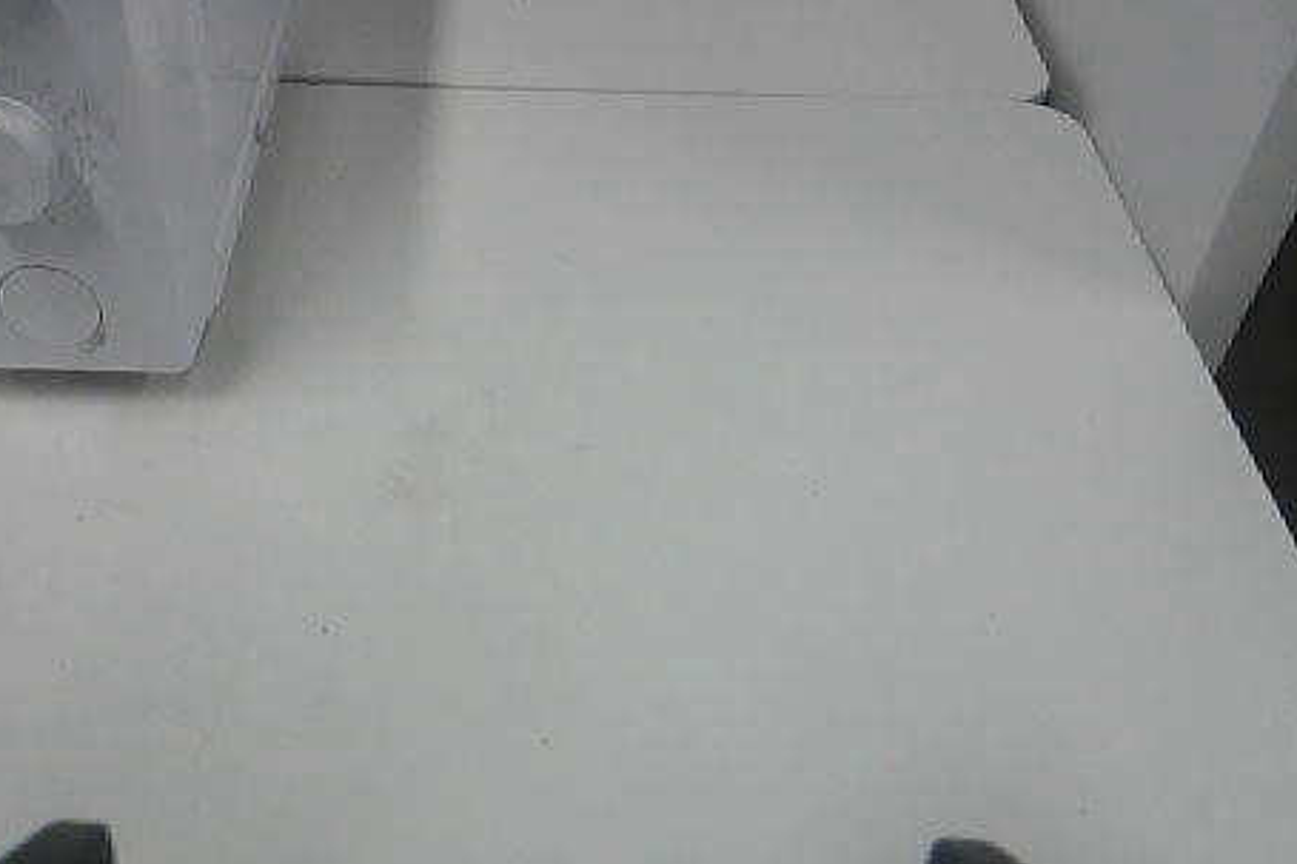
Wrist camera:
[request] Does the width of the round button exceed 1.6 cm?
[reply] Yes
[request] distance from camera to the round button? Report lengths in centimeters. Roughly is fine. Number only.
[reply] 51
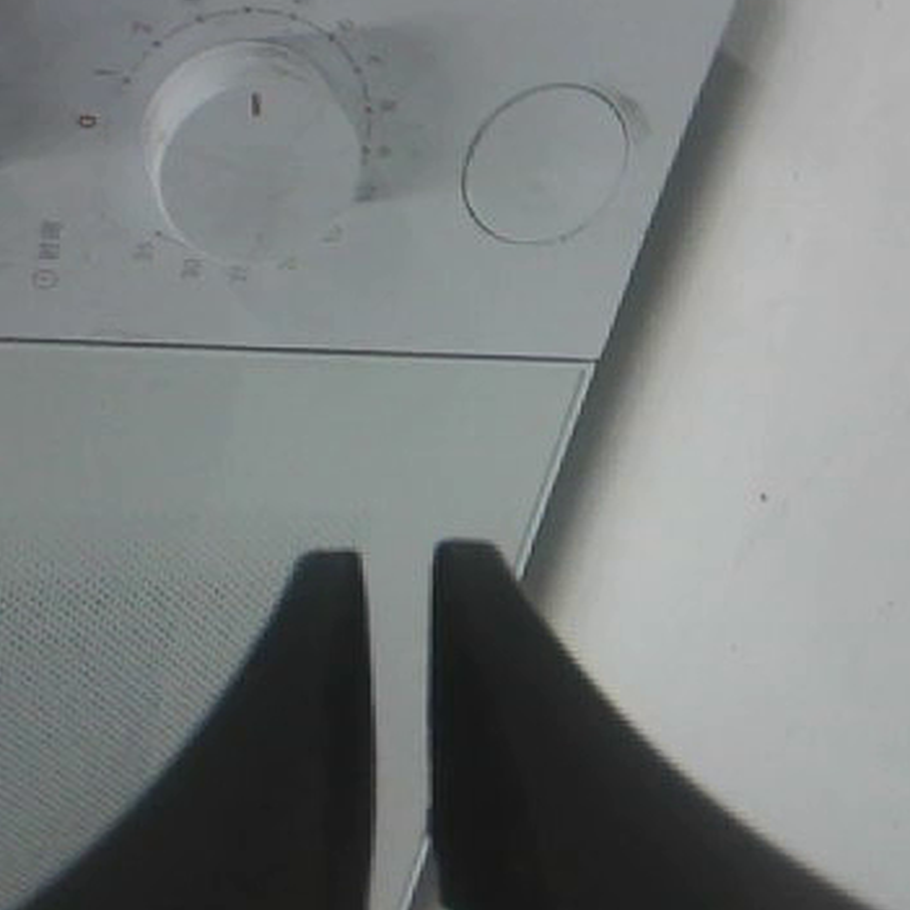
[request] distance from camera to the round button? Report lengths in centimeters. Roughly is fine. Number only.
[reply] 26
